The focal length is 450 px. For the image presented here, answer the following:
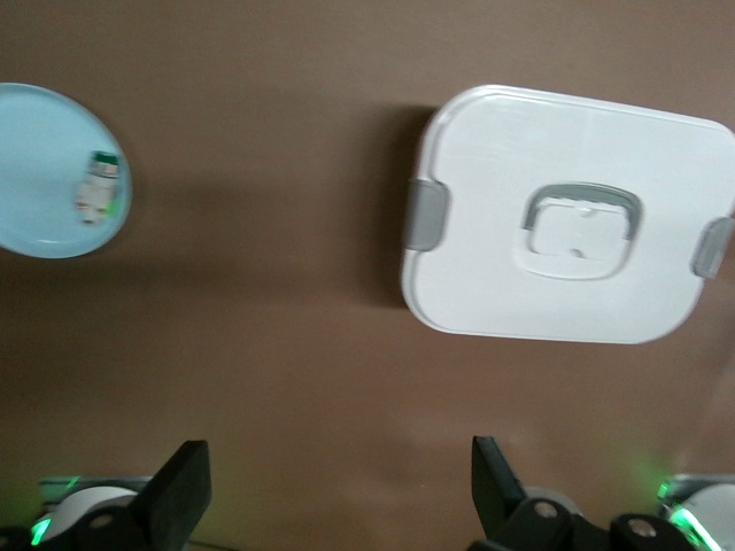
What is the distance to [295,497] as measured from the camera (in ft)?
2.307

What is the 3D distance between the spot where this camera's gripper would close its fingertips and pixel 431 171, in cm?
28.9

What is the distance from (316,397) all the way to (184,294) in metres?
0.233

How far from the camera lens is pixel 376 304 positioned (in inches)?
23.71

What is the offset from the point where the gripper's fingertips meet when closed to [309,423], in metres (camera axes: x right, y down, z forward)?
(-0.081, 0.148, 0.491)

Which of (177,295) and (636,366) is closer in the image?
(177,295)

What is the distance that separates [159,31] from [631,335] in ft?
1.972

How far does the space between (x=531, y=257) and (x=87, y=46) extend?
19.71 inches

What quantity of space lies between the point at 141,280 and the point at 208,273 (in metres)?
0.081

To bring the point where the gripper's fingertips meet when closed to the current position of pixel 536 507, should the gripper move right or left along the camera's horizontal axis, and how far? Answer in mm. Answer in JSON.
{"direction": "right", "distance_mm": 50}

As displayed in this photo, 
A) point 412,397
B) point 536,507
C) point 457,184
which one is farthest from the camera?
point 412,397

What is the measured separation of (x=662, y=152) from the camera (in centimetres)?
42.0

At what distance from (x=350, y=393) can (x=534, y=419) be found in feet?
1.001

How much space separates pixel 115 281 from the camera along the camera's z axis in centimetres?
54.4

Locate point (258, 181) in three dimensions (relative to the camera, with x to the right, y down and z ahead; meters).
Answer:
(-0.133, -0.117, 0.525)

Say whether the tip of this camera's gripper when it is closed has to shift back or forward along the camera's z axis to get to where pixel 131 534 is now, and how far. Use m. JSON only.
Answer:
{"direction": "back", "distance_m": 0.067}

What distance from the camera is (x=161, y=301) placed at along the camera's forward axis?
1.839 ft

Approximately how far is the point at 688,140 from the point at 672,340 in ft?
1.300

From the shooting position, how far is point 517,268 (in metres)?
0.441

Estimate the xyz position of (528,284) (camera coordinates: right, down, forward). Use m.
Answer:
(0.159, 0.003, 0.449)

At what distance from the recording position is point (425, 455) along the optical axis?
27.85 inches

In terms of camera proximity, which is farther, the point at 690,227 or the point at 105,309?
the point at 105,309

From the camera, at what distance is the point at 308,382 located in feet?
2.071

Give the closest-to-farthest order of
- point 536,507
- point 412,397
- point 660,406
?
point 536,507 < point 412,397 < point 660,406

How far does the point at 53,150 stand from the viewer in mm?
482

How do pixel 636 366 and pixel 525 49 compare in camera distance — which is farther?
pixel 636 366

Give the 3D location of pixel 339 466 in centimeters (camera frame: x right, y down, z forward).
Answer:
(-5.0, 29.0, 69.2)
